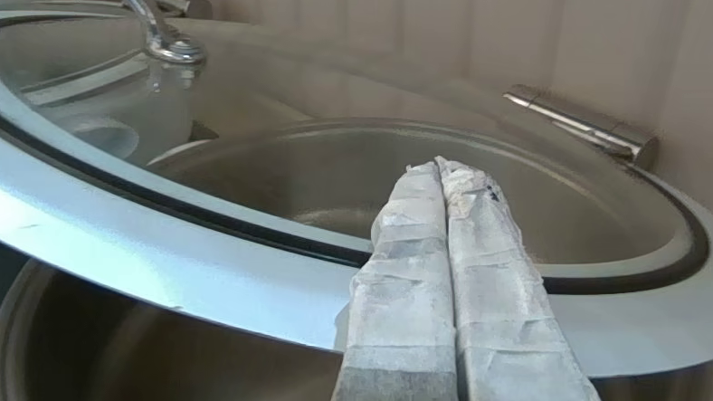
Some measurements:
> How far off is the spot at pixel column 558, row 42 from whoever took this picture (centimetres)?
about 38.8 centimetres
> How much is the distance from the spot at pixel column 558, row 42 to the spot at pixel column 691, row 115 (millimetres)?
about 100 millimetres
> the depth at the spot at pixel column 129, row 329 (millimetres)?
about 366 millimetres
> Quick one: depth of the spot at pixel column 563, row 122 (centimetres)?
about 39.2 centimetres
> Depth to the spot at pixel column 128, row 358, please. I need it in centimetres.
about 35.5 centimetres
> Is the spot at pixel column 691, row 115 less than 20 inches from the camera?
yep
